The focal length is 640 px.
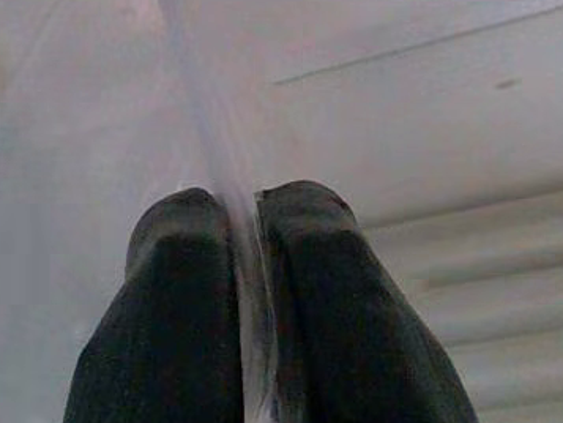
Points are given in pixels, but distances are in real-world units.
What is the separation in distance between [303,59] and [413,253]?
13.5cm

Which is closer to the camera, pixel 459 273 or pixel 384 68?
pixel 384 68

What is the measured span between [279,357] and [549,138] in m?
0.306

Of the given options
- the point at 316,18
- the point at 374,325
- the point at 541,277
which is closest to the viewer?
the point at 374,325

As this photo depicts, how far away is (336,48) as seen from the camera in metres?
0.289

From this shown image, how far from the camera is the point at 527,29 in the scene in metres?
0.292

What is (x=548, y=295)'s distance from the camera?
339 millimetres

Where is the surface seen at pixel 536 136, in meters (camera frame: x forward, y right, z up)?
(0.340, 0.128, 0.039)

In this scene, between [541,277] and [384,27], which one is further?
[541,277]

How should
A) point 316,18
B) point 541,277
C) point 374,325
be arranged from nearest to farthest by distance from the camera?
point 374,325
point 316,18
point 541,277

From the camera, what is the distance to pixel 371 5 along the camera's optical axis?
0.276 m

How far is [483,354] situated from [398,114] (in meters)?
0.123

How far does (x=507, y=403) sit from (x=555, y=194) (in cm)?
12.5

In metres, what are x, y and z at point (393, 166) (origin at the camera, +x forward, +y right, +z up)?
(0.347, 0.058, 0.024)

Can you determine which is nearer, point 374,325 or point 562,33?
point 374,325

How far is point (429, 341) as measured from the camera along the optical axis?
0.068 metres

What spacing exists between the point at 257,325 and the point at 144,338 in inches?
0.76

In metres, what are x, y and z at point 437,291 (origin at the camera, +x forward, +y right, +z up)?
(0.351, 0.080, -0.041)

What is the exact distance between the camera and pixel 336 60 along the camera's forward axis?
293 millimetres

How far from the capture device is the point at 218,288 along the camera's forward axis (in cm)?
6.7

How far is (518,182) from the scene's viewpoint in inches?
14.38

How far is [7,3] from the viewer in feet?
0.869
